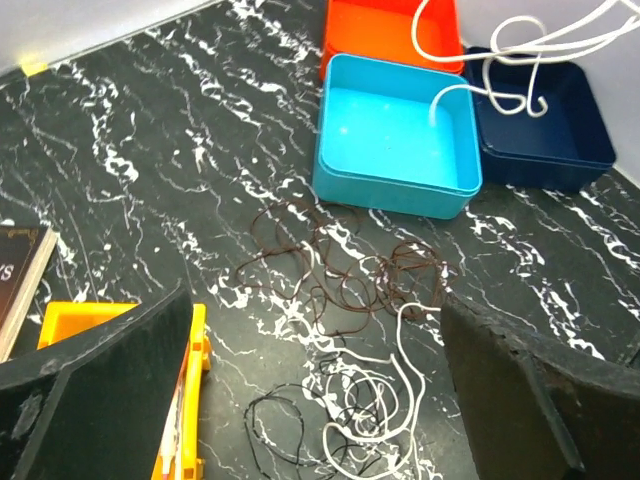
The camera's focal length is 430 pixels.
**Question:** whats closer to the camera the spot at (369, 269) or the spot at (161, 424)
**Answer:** The spot at (161, 424).

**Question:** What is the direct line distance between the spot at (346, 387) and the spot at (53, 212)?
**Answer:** Roughly 34.8 cm.

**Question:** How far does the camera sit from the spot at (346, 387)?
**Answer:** Roughly 41.4 cm.

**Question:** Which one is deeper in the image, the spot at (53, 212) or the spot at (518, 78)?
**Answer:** The spot at (518, 78).

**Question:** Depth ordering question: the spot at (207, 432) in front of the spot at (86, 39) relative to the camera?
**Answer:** Yes.

